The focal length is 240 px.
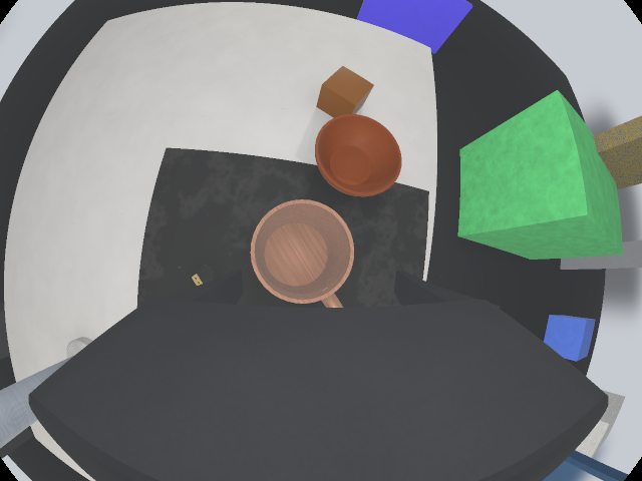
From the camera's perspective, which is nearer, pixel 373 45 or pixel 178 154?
pixel 178 154

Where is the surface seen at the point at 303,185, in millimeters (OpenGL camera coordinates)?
(-21, 66, -285)

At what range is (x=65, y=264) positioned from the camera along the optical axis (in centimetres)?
22.0

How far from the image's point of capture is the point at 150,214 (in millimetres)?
251

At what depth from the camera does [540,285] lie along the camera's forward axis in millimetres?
1352

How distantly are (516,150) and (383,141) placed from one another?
104.5 centimetres

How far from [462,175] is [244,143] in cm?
137.7

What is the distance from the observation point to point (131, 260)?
24.5 cm

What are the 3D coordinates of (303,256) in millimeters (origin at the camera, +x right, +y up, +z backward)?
(-20, -18, -274)

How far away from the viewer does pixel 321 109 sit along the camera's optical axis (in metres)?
0.30

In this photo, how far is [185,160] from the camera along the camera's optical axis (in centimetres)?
26.4

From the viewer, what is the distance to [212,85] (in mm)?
279

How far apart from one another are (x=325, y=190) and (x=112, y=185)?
0.997ft

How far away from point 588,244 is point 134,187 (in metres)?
1.63

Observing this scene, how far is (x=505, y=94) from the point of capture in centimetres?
148.7

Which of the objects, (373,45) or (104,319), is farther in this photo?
(373,45)

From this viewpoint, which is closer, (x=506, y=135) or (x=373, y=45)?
(x=373, y=45)
